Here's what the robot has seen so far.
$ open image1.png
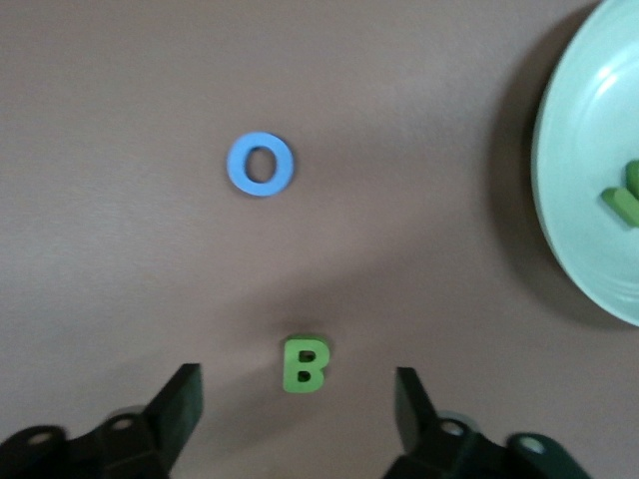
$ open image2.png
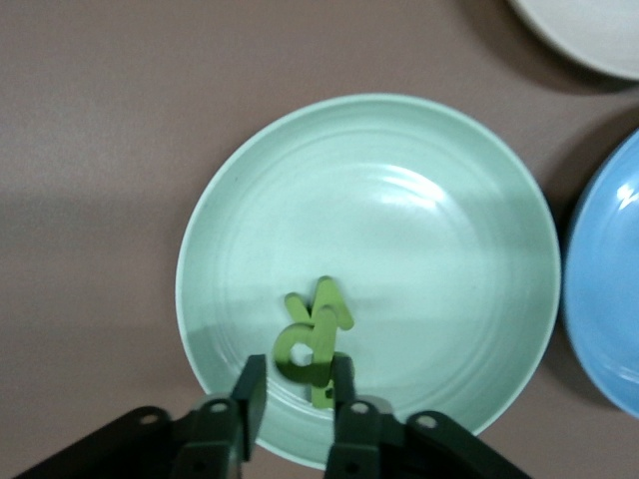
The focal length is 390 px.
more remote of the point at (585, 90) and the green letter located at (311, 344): the point at (585, 90)
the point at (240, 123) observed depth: 8.0 inches
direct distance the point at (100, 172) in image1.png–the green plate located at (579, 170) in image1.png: 10.4 inches
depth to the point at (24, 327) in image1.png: 8.1 inches
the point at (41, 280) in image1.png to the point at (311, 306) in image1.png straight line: 5.7 inches
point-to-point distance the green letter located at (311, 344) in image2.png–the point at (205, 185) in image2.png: 4.0 inches
